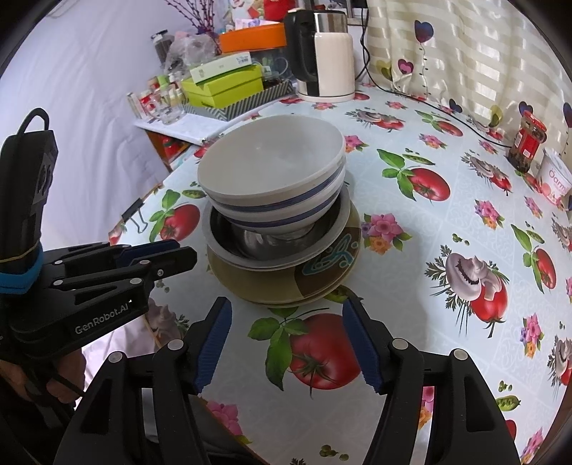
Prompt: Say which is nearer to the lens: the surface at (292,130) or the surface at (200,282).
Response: surface at (292,130)

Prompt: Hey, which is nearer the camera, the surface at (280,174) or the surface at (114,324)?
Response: surface at (114,324)

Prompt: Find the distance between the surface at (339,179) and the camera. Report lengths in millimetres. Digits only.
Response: 141

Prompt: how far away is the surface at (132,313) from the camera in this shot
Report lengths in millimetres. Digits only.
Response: 87

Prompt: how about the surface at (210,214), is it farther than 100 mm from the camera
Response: yep

